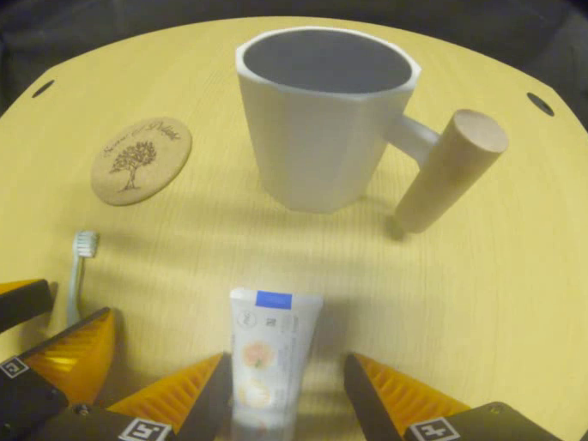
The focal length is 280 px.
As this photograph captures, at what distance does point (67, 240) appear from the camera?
15.6cm

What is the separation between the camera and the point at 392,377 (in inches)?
3.97

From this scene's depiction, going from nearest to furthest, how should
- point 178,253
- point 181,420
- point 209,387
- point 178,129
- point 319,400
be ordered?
point 181,420 < point 209,387 < point 319,400 < point 178,253 < point 178,129

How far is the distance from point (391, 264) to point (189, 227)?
0.413 ft

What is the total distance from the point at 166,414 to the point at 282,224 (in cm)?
12.9

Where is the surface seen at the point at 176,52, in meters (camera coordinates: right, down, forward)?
(-0.148, -0.252, 0.270)

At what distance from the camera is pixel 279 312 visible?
124 mm

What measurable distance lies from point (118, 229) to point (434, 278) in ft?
0.687

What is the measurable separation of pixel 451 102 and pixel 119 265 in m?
0.358

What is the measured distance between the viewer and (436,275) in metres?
0.152

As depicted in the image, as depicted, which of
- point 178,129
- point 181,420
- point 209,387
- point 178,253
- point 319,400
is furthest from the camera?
point 178,129

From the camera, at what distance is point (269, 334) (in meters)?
0.119

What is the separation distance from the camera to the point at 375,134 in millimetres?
99

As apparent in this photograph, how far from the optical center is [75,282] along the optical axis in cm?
13.7

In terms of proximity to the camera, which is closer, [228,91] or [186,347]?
[186,347]

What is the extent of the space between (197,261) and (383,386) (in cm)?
12.5

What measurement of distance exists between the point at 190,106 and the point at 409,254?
0.219 meters

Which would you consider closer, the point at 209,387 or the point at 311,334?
the point at 209,387

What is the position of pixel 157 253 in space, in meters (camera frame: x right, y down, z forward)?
(-0.084, 0.021, 0.154)

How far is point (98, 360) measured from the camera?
0.093 m

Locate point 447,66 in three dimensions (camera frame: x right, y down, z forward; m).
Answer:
(0.220, -0.264, 0.297)

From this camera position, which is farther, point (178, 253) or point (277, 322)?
point (178, 253)

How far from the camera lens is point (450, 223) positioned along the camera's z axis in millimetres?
169
